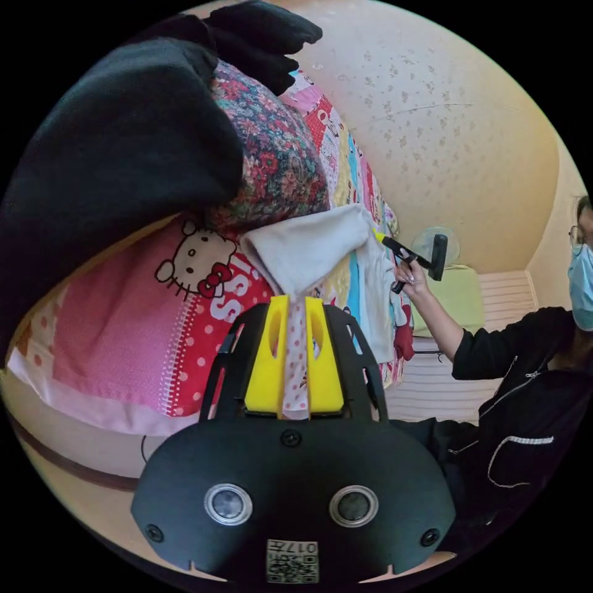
1. depth from camera for the surface at column 307, row 280
(1) 56 mm
(2) 176 mm
(3) 313 mm
(4) 99 mm
(3)
2. I wonder if the surface at column 170, row 348 is further away from the camera than the surface at column 428, row 407.
(1) No
(2) Yes
(1)
3. Let me know the depth of the surface at column 433, row 380.
(1) 1175 mm
(2) 2220 mm
(2)
4. what is distance of the surface at column 247, row 221 to the camera
(1) 192 mm
(2) 106 mm
(3) 348 mm
(4) 630 mm
(1)
5. How far do you reckon the surface at column 361, row 270 is from the surface at column 433, row 380?
(1) 2968 mm
(2) 1598 mm
(3) 861 mm
(1)
6. Is the surface at column 234, row 189 or is the surface at column 361, row 270 the farther one from the camera?
(1) the surface at column 361, row 270
(2) the surface at column 234, row 189
(1)
